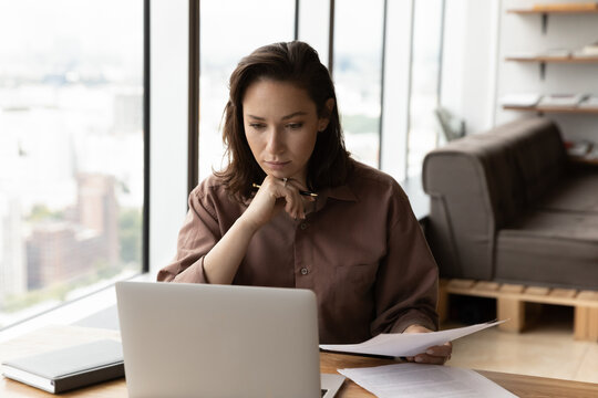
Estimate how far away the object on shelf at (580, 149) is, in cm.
614.1
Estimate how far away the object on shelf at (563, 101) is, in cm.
609.4
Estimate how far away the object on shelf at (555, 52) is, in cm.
608.2
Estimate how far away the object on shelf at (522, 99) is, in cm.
625.0
